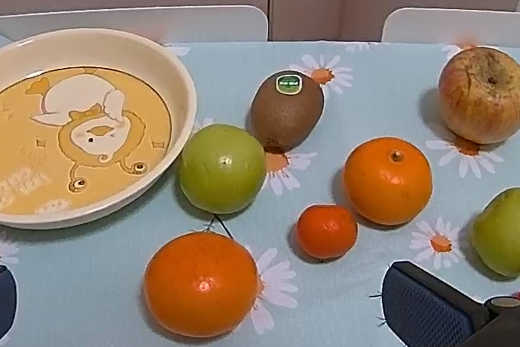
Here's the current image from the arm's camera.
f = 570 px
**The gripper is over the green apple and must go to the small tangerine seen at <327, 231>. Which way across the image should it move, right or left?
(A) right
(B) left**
(A)

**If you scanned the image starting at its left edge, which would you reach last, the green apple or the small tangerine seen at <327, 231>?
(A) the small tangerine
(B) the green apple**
(A)

